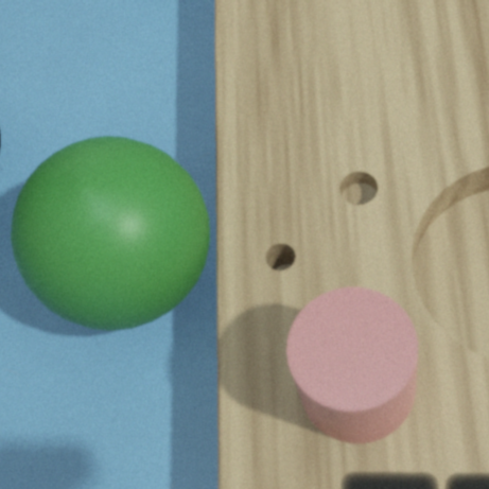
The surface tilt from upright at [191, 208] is 25°.
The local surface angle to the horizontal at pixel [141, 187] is 35°.
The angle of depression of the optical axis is 62°.
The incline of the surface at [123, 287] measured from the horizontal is 63°.
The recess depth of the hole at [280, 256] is 1 cm.
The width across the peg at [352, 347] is 2 cm.
